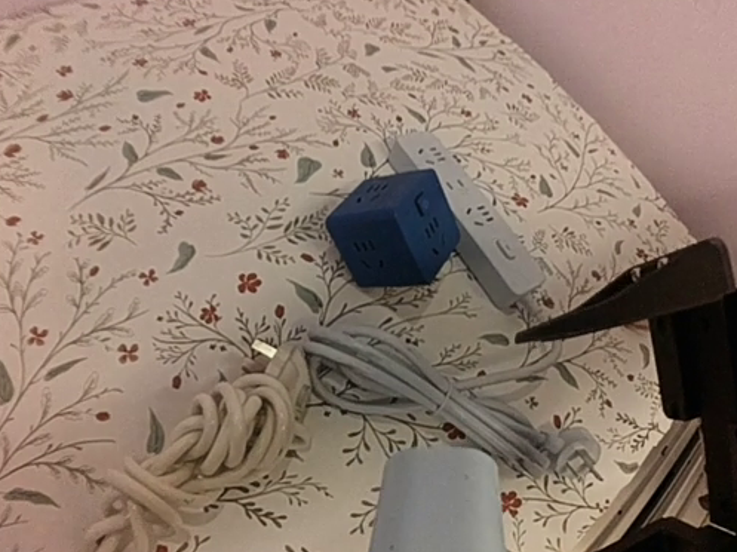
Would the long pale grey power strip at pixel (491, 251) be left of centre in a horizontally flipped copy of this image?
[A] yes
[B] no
A
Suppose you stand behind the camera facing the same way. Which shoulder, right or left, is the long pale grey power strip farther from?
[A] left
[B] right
A
